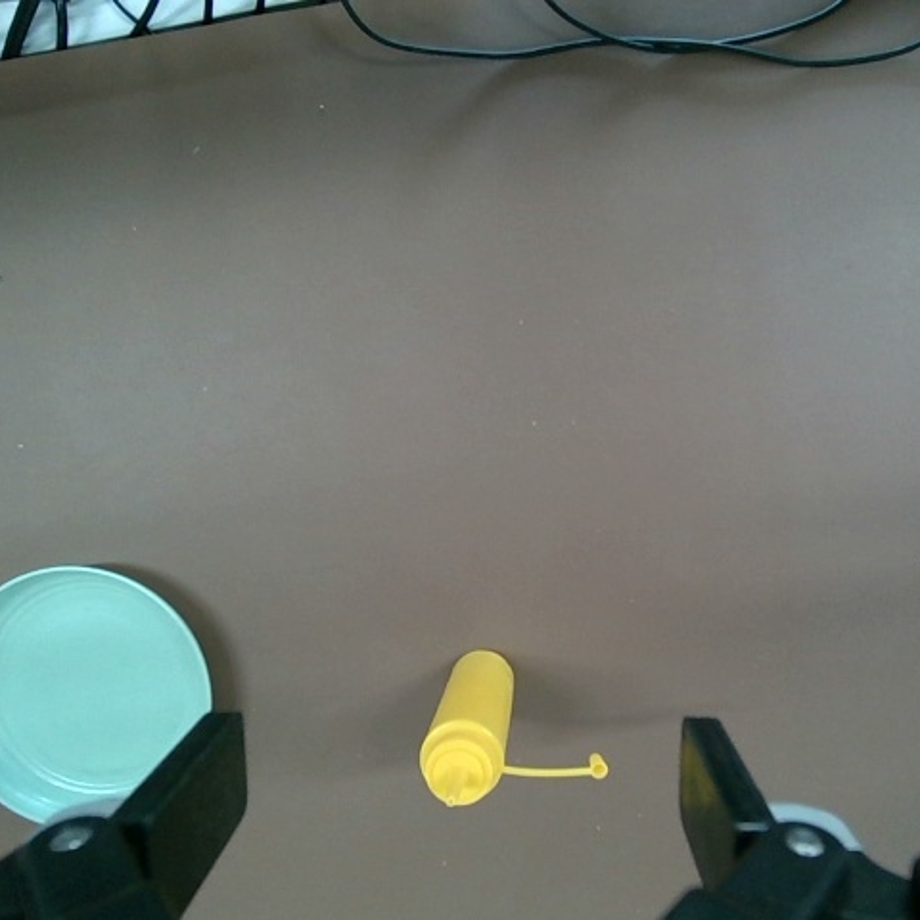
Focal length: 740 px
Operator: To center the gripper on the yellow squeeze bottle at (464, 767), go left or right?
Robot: left
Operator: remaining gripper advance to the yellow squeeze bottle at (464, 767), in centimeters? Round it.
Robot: 23
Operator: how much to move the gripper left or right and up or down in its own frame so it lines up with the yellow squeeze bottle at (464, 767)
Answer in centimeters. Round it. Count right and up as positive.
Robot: [-2, -14]
